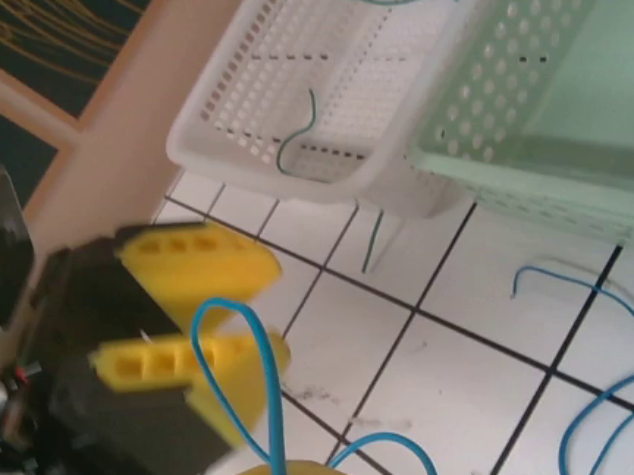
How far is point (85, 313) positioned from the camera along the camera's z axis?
222 mm

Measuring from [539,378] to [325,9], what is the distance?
16.16 inches

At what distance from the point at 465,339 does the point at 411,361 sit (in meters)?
0.04

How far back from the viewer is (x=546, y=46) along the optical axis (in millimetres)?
397

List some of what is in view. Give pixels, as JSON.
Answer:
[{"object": "blue cable", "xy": [278, 465]}]

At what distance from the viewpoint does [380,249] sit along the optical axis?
439mm

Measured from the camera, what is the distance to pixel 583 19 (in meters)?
0.41

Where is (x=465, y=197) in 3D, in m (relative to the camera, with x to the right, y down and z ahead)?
(0.102, -0.027, 0.413)

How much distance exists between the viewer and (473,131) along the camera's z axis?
0.37 m

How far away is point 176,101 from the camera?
76.3 cm

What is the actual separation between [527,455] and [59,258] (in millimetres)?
254

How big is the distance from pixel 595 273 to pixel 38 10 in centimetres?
62.3

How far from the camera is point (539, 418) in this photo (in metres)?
0.31

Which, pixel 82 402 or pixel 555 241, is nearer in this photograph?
pixel 82 402

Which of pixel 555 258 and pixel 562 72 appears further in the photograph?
pixel 562 72

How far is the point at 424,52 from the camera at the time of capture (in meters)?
0.51

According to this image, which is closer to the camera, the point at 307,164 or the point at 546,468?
the point at 546,468

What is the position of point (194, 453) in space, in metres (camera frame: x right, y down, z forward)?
(-0.042, 0.074, 0.190)
